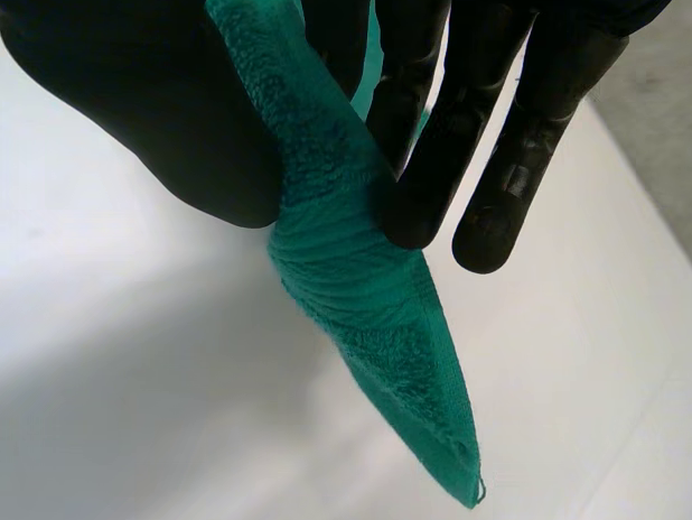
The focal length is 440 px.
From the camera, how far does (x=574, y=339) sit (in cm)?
42.1

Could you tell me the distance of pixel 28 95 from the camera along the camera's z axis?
25.1 cm

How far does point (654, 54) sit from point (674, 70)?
0.034m

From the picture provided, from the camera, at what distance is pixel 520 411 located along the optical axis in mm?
351

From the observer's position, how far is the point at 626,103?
2.071 ft

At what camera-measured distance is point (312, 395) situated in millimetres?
270

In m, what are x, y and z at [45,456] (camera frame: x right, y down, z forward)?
(-0.136, 0.089, 0.198)

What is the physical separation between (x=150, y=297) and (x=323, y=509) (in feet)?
0.504

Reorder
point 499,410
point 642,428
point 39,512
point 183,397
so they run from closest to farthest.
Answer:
point 39,512, point 183,397, point 499,410, point 642,428

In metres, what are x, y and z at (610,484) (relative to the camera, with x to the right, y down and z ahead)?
(0.227, 0.192, 0.374)

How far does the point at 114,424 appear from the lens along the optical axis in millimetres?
215

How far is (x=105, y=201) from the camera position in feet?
0.823

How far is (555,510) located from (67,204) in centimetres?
39.4

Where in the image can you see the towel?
(372, 318)

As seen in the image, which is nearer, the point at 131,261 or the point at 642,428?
the point at 131,261

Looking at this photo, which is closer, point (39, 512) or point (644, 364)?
point (39, 512)

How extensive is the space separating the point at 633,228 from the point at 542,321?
280 millimetres

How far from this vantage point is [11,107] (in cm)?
24.5
